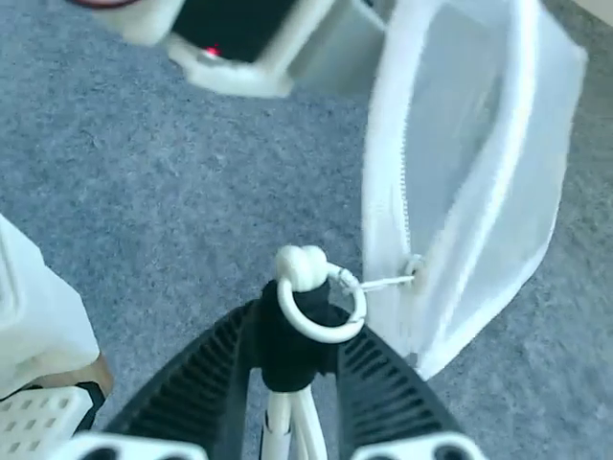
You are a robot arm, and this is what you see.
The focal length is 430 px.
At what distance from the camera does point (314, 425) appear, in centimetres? 12.3 cm.
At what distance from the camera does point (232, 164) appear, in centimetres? 30.2 cm.
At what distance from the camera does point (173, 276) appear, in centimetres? 25.9 cm.
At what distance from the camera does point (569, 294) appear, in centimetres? 26.7 cm.
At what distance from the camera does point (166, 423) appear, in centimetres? 7.9 cm.
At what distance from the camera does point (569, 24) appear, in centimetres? 40.1 cm.
